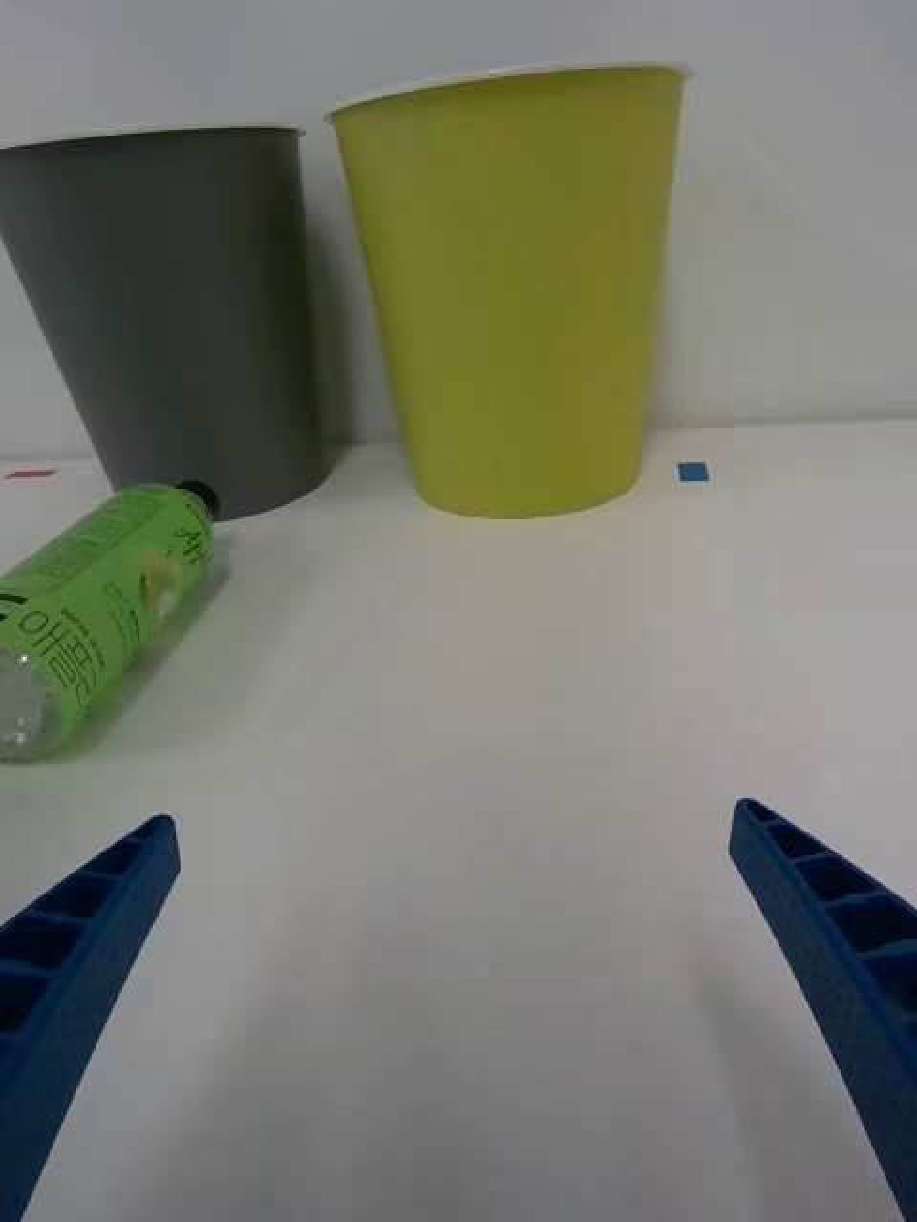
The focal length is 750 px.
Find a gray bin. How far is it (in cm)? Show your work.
Pixel: (176, 308)
Endpoints: (46, 334), (307, 316)
Apparent size = sqrt((307 - 46)**2 + (334 - 316)**2) = 262 px
True size ~ 16.3 cm
Distance = focal length * true size / apparent size = 750 * 16.3 / 262 = 46.7 cm
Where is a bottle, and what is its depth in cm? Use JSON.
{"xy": [71, 621], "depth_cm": 29.2}
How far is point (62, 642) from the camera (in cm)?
28.4
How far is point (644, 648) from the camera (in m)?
0.328
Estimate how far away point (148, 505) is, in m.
0.374
